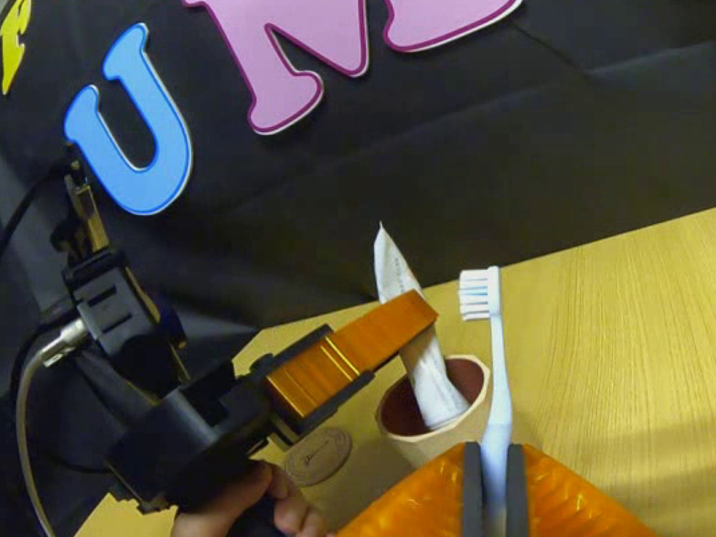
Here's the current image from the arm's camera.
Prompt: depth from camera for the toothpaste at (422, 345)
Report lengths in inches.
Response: 9.0 inches.

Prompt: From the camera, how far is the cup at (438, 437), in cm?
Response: 19.4 centimetres.

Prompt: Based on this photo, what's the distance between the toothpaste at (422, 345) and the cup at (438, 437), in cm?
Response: 5.9 centimetres.

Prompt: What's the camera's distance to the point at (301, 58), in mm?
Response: 441 millimetres.

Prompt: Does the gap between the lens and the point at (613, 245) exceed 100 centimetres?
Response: No.

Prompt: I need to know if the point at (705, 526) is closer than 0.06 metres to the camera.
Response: No.

